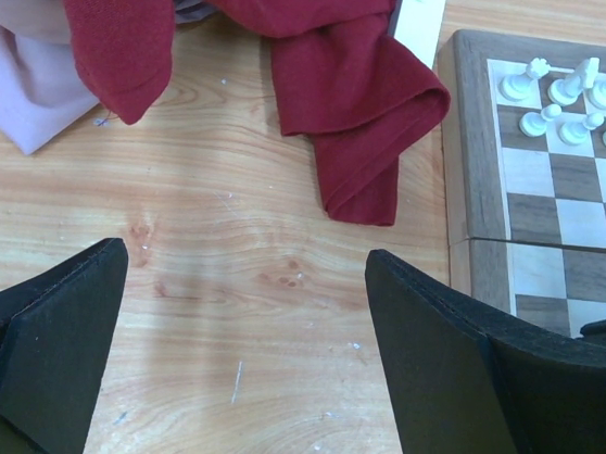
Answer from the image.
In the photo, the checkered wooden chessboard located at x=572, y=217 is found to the right of the gripper.
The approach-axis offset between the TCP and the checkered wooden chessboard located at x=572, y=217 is 9 cm.
